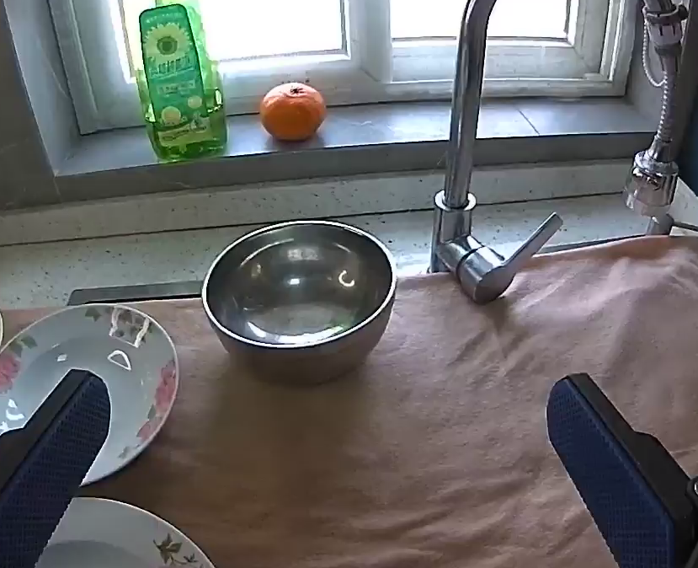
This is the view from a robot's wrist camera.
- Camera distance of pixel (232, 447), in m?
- Roughly 0.352 metres.
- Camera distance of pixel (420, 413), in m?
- Roughly 0.373 metres.
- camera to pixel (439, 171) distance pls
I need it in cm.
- Roughly 59.1 centimetres.
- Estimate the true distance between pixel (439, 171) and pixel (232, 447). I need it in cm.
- Roughly 39.2 centimetres.
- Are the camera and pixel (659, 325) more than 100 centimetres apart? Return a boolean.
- False
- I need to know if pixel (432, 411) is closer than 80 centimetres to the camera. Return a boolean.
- True
